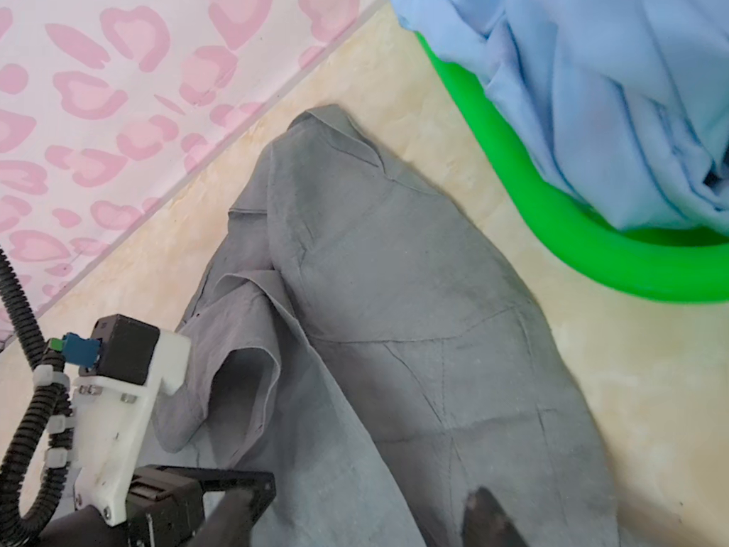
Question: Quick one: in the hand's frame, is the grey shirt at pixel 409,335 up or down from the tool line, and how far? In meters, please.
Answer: The up/down offset of the grey shirt at pixel 409,335 from the tool axis, in the gripper frame, is 0.105 meters down.

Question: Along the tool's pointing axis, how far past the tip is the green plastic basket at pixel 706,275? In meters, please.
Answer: The forward distance from the fingertips along the gripper's pointing direction to the green plastic basket at pixel 706,275 is 0.067 meters.

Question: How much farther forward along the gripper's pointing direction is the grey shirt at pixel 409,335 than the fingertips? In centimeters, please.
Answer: To be level with the grey shirt at pixel 409,335, the gripper must still advance 19.8 centimeters.

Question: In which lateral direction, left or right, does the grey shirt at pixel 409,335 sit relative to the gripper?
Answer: Relative to the gripper, the grey shirt at pixel 409,335 is on the right.

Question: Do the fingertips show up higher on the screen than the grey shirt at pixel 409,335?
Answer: No.

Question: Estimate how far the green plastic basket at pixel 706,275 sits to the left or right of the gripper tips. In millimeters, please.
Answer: Taken left-right from the claw, the green plastic basket at pixel 706,275 is located 113 millimeters to the right.

